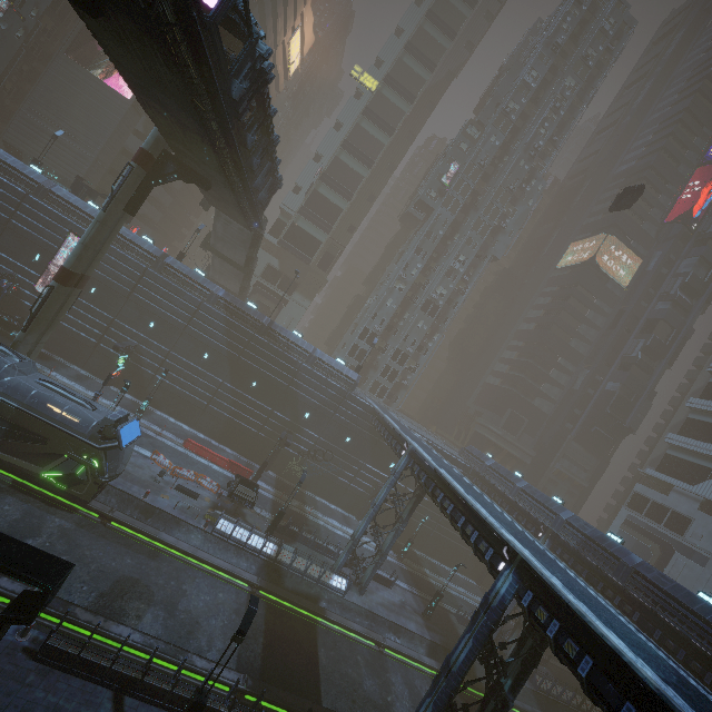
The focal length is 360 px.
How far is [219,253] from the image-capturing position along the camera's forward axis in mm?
39594

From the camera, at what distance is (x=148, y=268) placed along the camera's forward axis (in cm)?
3538

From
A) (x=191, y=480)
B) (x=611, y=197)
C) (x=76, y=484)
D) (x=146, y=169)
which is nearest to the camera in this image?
(x=76, y=484)

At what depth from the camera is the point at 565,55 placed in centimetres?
5738

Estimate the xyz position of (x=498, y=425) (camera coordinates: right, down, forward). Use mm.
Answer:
(24069, 11707, 59938)

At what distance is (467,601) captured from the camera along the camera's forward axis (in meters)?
37.9

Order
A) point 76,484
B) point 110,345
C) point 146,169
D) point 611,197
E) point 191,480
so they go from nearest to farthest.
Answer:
point 76,484 < point 146,169 < point 191,480 < point 110,345 < point 611,197

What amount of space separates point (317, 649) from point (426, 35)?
76.1 metres

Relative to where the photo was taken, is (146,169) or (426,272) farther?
(426,272)

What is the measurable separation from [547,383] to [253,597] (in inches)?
2387

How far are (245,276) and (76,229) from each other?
53.3ft

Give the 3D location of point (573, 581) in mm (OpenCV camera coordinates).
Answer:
(8882, 9201, 14539)

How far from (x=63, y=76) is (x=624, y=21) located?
274 ft

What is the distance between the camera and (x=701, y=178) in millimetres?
62062

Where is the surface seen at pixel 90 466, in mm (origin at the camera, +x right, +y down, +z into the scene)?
(-14697, 6131, 19719)

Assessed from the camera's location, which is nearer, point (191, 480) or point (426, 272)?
point (191, 480)

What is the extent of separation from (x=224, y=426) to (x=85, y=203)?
25.9 meters

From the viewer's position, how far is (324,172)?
53.6 metres

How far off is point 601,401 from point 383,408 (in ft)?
129

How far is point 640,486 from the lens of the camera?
166ft

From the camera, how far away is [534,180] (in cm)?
5828

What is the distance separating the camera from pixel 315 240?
54.4 m
